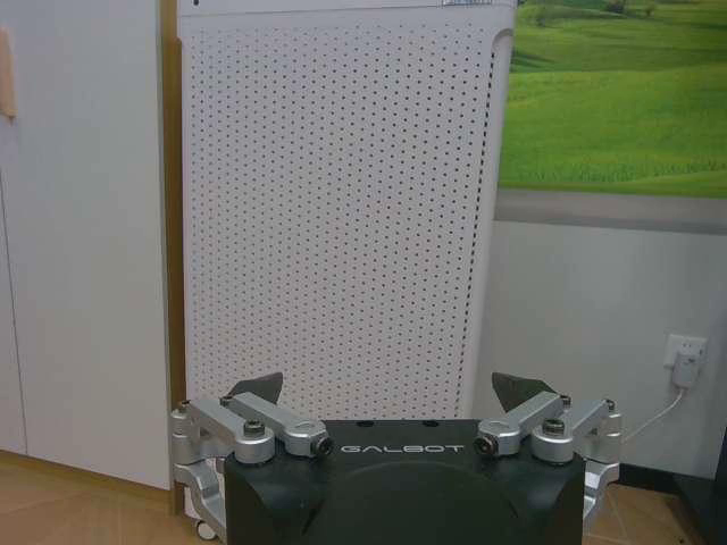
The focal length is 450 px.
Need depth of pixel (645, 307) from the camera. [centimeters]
Maybe 112.0 centimeters.
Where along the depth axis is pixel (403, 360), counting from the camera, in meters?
About 0.757 meters.
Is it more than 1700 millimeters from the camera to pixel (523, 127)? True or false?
False.
